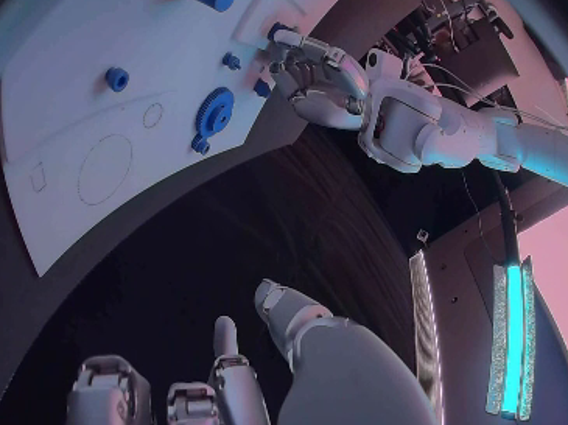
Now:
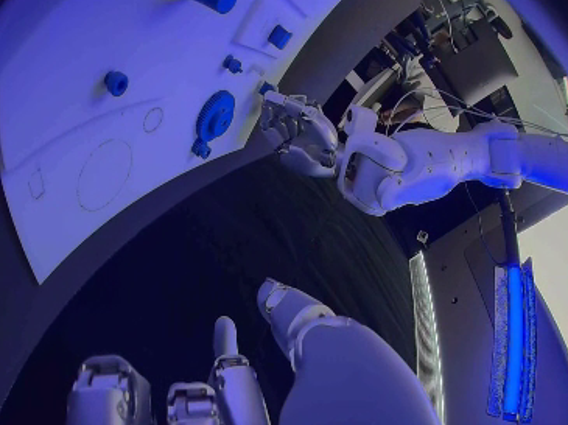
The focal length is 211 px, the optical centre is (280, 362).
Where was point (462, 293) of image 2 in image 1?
[462, 292]
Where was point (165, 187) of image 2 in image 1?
[165, 183]
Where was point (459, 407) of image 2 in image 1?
[459, 406]
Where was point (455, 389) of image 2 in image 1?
[454, 389]
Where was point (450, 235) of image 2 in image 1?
[450, 235]
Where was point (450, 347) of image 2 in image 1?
[449, 347]
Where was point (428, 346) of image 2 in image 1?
[428, 345]
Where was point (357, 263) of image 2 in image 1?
[356, 262]
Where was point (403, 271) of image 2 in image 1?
[403, 270]
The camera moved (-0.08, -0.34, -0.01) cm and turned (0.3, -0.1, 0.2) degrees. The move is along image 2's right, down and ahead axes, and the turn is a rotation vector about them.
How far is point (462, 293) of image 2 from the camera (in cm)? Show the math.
In image 1: (462, 292)
Lens distortion: too large to triangulate
Depth ≈ 154.8 cm
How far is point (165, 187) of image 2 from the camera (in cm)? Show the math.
In image 1: (165, 183)
Lens distortion: too large to triangulate
Depth ≈ 24.4 cm
